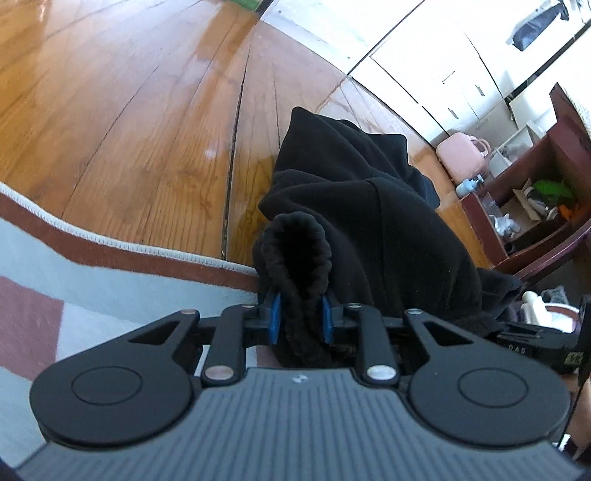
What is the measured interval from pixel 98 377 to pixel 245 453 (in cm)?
4.3

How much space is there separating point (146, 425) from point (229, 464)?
0.020 m

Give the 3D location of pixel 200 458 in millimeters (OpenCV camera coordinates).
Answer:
(-20, 41, 39)

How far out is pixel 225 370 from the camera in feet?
0.208

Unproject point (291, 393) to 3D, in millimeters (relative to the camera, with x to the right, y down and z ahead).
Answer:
(-2, 33, 57)

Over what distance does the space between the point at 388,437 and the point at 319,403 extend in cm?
1.7

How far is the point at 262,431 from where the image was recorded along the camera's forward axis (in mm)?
47

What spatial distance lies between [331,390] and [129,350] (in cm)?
5.6

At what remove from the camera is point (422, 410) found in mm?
48

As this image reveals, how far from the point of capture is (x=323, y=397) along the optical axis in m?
0.056

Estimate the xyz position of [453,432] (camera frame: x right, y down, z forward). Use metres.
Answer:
(0.033, 0.039, 0.042)

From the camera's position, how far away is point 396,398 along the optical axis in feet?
0.176

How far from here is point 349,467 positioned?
39 millimetres

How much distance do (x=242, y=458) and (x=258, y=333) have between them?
5.7 cm

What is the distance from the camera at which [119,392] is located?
0.049 m

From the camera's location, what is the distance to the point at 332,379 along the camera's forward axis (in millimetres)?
60

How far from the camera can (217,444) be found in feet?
0.140
